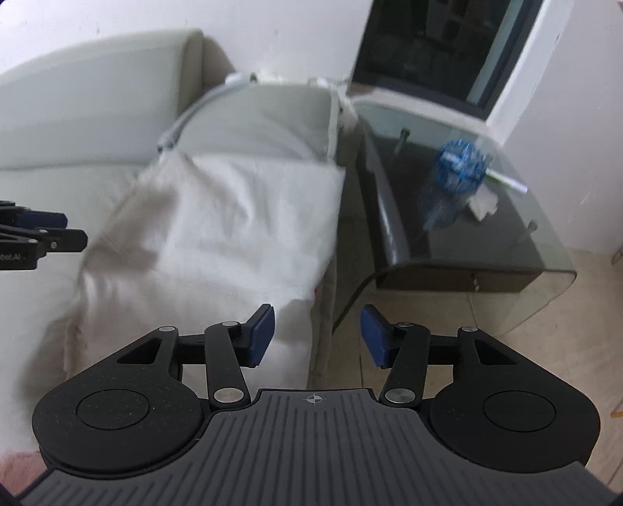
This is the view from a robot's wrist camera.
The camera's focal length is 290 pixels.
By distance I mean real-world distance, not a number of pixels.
The estimated distance from point (495,317) to point (188,197) is 90 centimeters.
Point (188,197) is at a depth of 26 centimeters.
The segment joining point (166,216) and point (123,464) has a length of 25 centimeters.
Measured from the camera, point (243,165) is 29 centimeters away.
